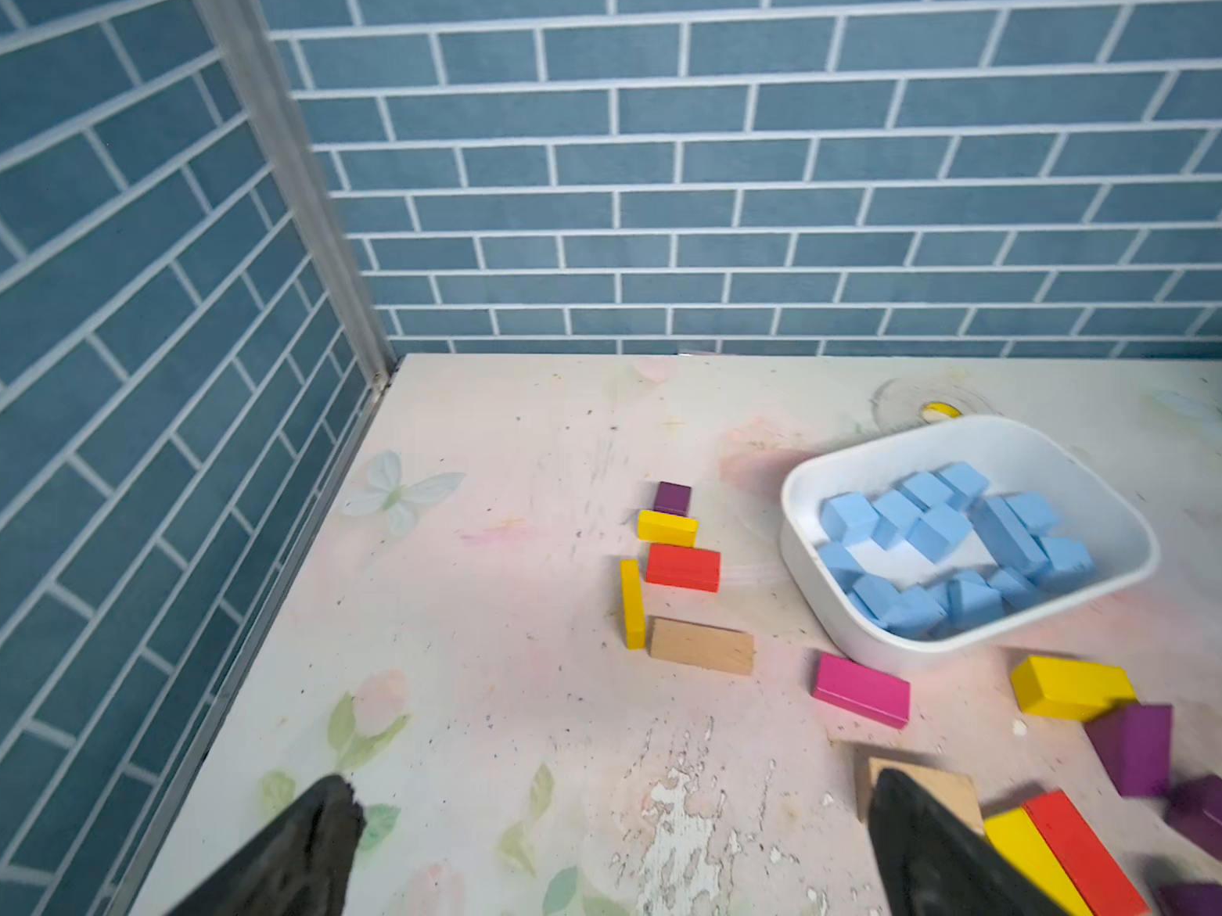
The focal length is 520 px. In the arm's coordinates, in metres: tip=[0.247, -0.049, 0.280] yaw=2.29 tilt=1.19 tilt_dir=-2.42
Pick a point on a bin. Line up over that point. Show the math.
Bin: at (892, 645)
Going straight down, the gripper lands at: (615, 912)
Error right in the picture ≈ 0.177 m
Error up in the picture ≈ 0.123 m
Picture right, in the arm's axes = (cos(yaw), sin(yaw)) = (cos(2.29), sin(2.29)) = (-0.659, 0.752)
Picture up, in the arm's axes = (-sin(yaw), cos(yaw)) = (-0.752, -0.659)
Move = error right × picture right + error up × picture up = 0.177 × (-0.659, 0.752) + 0.123 × (-0.752, -0.659) = (-0.209, 0.052) m
Target = tip + move = (0.247, -0.049) + (-0.209, 0.052) = (0.038, 0.003) m
Length of the move = √((-0.209)² + 0.052²) = 0.215 m
Lined up before the move (within 0.02 m)? 0.215 ≥ 0.02, so no
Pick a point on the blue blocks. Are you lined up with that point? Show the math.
Blue blocks: at (948, 545)
Going straight down, the gripper lands at: (615, 912)
Error right in the picture ≈ 0.265 m
Error up in the picture ≈ 0.215 m
Picture right, in the arm's axes = (cos(yaw), sin(yaw)) = (cos(2.29), sin(2.29)) = (-0.659, 0.752)
Picture up, in the arm's axes = (-sin(yaw), cos(yaw)) = (-0.752, -0.659)
Move = error right × picture right + error up × picture up = 0.265 × (-0.659, 0.752) + 0.215 × (-0.752, -0.659) = (-0.336, 0.058) m
Target = tip + move = (0.247, -0.049) + (-0.336, 0.058) = (-0.089, 0.009) m
Length of the move = √((-0.336)² + 0.058²) = 0.341 m
Lined up (within 0.02 m)? 0.341 ≥ 0.02, so no
